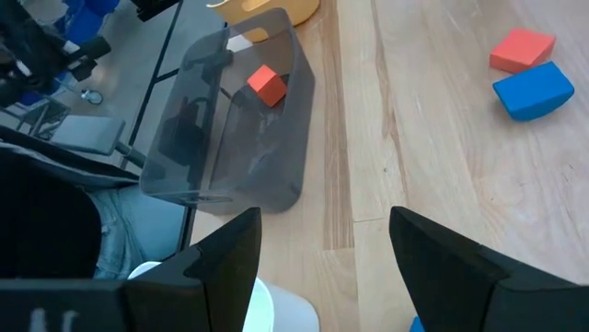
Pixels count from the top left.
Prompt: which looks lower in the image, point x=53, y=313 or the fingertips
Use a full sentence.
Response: In the image, point x=53, y=313 appears lower than the fingertips.

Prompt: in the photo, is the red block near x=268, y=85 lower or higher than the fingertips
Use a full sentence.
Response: In the photo, the red block near x=268, y=85 appears higher than the fingertips.

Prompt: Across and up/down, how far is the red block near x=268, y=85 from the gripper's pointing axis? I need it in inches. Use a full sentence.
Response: The alignment correction needed for the red block near x=268, y=85 in the tool frame is 1.6 inches to the left and 1.0 inches up.

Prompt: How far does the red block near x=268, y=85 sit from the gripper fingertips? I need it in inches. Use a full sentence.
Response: From the end effector fingertips to the red block near x=268, y=85 it is 9.8 inches.

